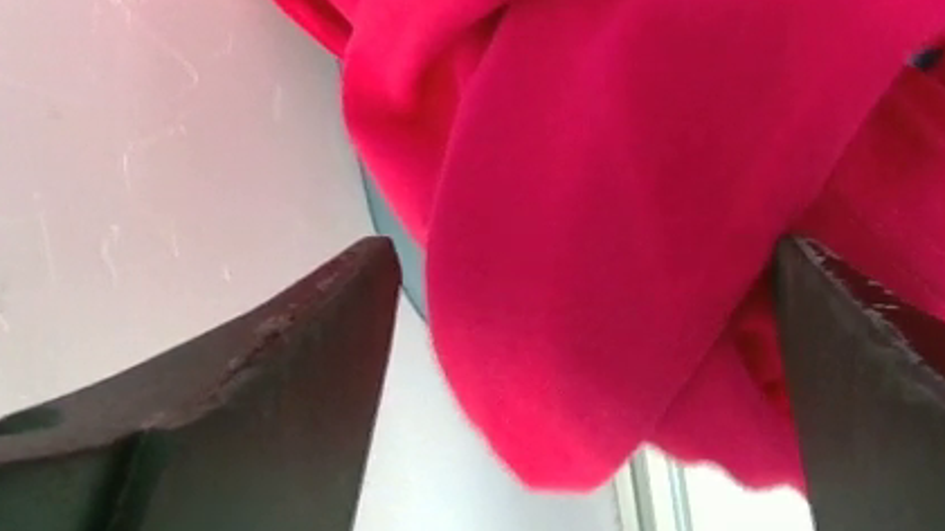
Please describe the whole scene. A piece of bright red fabric hangs in loose folds across the upper middle and right of the view, with a dark gripper finger on either side. A pale, scratched surface fills the left side, and the area beneath the fabric is light grey and white.
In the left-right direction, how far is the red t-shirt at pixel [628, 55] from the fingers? 0.008 metres right to line up with the red t-shirt at pixel [628, 55].
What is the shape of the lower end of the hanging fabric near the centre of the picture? It narrows to a rounded, blunt point.
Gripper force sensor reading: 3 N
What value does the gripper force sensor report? 3 N
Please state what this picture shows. The picture shows a close view of bright red fabric hanging in folds between two dark gripper fingers.
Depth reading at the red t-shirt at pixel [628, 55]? Its depth is about 0.144 metres.
